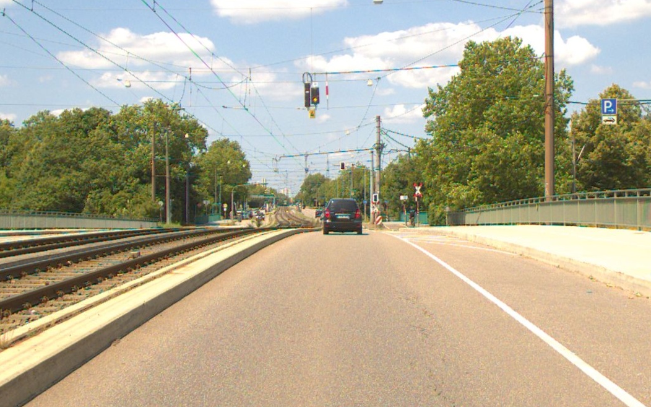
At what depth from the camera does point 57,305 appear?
465 inches

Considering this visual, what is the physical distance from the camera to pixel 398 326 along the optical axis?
431 inches

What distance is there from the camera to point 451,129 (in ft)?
256

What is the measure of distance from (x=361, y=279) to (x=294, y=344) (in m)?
7.11

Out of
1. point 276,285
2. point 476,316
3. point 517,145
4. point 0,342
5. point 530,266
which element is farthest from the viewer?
point 517,145

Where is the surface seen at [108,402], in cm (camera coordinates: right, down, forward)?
(-149, 130, 700)

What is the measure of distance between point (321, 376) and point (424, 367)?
951 millimetres

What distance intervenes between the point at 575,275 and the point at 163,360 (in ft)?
34.8

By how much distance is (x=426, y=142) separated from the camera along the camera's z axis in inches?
3075

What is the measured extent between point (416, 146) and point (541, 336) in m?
68.2

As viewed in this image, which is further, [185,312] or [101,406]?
[185,312]

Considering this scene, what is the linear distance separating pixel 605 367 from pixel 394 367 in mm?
1827

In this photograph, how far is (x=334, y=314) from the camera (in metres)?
11.8

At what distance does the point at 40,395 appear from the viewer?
7.39 m

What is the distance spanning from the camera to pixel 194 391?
7505 millimetres

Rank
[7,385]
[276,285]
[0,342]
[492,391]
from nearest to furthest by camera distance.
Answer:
[7,385]
[492,391]
[0,342]
[276,285]

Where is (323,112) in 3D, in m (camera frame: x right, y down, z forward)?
(-0.06, -4.12, 47.31)

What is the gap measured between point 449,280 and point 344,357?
7.81 metres

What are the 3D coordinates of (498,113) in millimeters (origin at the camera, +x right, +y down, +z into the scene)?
(13170, -6550, 75530)

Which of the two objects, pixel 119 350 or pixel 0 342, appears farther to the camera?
pixel 119 350

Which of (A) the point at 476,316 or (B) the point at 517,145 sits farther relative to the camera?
(B) the point at 517,145

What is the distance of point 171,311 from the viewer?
1222 centimetres

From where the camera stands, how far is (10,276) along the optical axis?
50.8 feet
